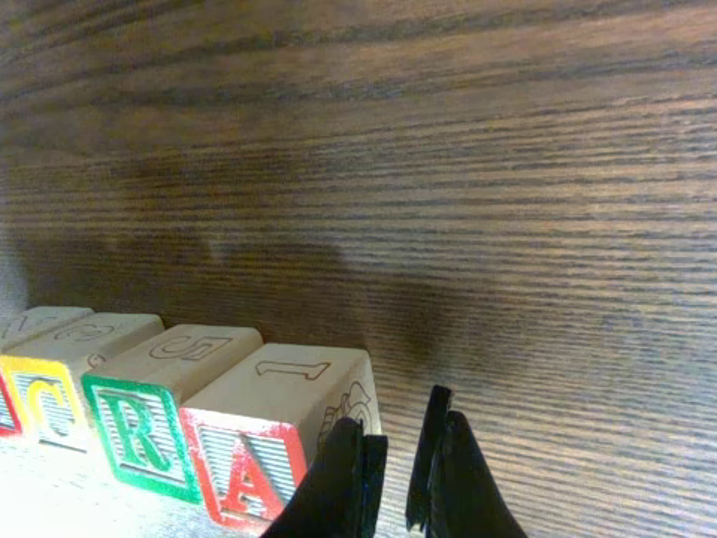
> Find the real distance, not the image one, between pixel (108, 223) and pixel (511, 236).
Approx. 0.112 metres
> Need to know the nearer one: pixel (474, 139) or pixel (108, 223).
Pixel (474, 139)
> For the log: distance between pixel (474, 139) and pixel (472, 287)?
Approx. 0.029 metres
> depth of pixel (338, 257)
Approx. 0.108 metres
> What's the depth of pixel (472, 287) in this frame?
Approx. 0.097 metres
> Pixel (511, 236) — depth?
Approx. 0.090 metres
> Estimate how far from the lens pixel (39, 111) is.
Approx. 0.140 metres
